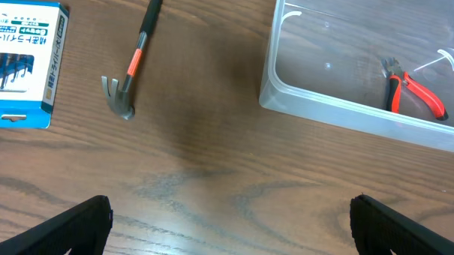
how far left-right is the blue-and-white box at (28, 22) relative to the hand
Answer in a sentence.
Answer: The lateral move that lines the hand up with the blue-and-white box is 23.4 cm left.
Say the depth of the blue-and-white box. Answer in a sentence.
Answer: From the lens, the blue-and-white box is about 27.7 cm away.
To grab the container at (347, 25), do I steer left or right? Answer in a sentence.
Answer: To reach the container at (347, 25), the hand has to go right.
